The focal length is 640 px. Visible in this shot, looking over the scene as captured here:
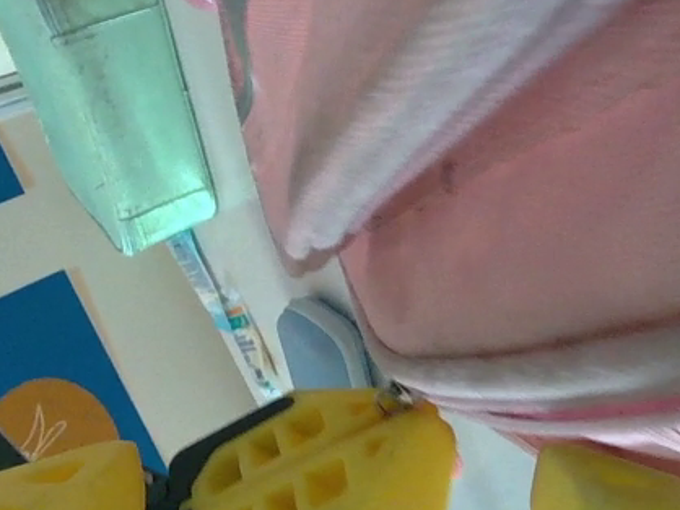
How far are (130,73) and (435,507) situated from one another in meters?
0.42

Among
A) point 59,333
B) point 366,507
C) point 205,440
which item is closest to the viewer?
point 366,507

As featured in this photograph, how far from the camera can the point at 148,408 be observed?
0.81 m

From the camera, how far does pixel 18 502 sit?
72 mm

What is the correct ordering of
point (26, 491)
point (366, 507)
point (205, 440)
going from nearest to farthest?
point (26, 491) < point (366, 507) < point (205, 440)

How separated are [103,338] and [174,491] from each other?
0.69 meters

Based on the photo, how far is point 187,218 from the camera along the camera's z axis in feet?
1.87

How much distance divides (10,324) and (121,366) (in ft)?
0.46

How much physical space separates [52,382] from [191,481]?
696 millimetres

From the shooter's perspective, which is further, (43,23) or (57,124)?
(57,124)

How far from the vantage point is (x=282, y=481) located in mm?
149

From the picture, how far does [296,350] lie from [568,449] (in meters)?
0.37

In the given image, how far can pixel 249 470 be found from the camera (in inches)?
6.13

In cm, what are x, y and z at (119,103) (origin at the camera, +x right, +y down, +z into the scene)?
(-17.0, -11.7, 48.7)

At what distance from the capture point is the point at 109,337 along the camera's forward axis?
807 millimetres

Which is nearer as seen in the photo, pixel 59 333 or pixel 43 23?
pixel 43 23

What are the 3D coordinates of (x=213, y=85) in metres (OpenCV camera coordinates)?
(-0.092, -0.124, 0.463)

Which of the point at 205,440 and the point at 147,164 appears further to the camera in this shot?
the point at 147,164

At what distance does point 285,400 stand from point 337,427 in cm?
2.3

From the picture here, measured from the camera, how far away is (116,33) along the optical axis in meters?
0.46

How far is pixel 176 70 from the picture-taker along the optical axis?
50.0 centimetres

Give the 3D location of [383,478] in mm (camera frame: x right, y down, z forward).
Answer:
(10, 50, 144)

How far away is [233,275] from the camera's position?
64.2 centimetres
